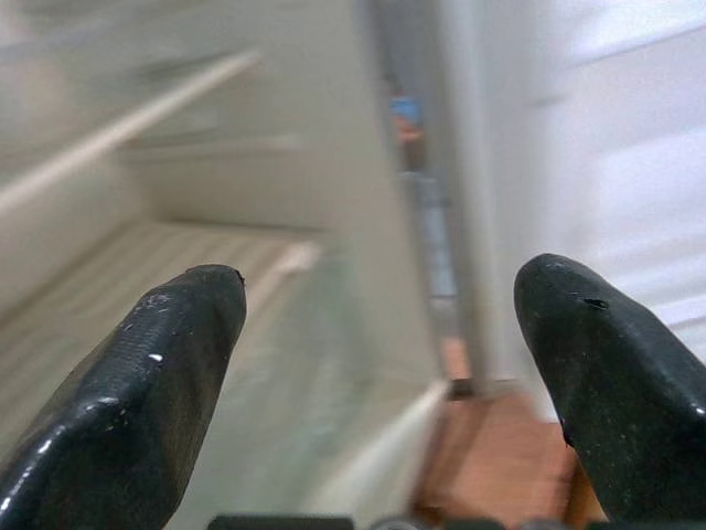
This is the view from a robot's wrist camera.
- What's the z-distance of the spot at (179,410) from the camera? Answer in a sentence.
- The picture puts the spot at (179,410) at a depth of 6.9 cm.
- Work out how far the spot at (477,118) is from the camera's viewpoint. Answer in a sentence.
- The picture puts the spot at (477,118) at a depth of 32.2 cm.
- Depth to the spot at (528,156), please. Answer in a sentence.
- Relative to the camera, the spot at (528,156) sits at a depth of 30.7 cm.
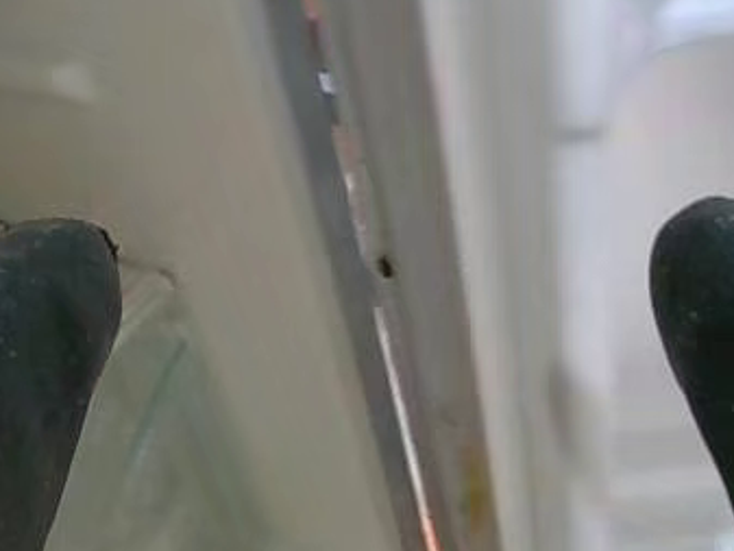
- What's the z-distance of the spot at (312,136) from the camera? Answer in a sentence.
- The picture puts the spot at (312,136) at a depth of 28.2 cm.
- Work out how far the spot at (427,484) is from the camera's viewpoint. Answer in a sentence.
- The picture puts the spot at (427,484) at a depth of 38.0 cm.
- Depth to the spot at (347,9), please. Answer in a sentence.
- Relative to the camera, the spot at (347,9) sits at a depth of 24.0 cm.
